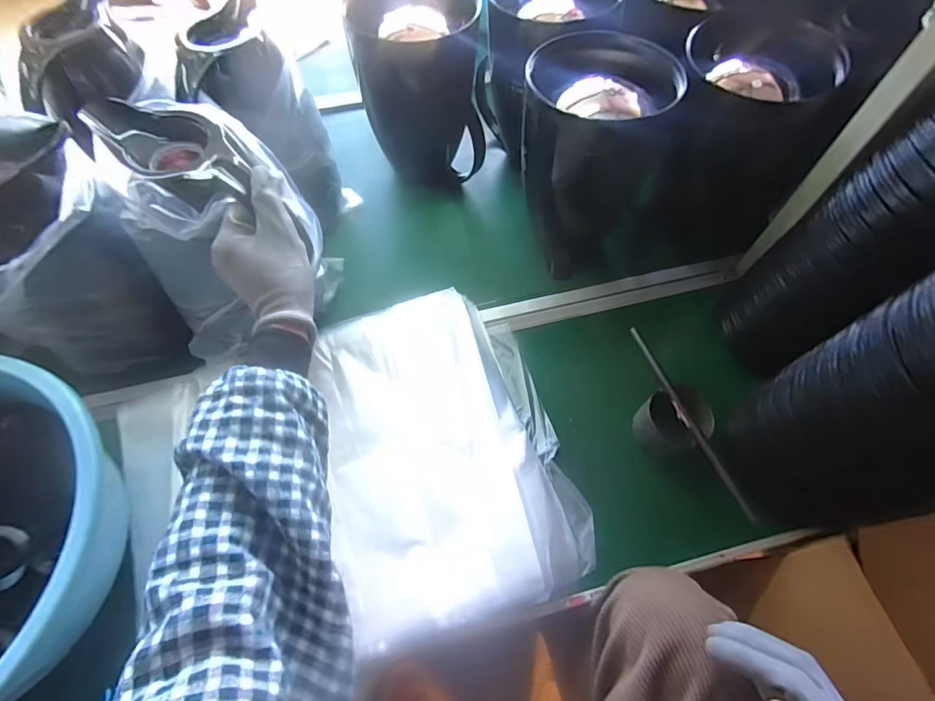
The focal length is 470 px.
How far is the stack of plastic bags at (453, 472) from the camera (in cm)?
55.2
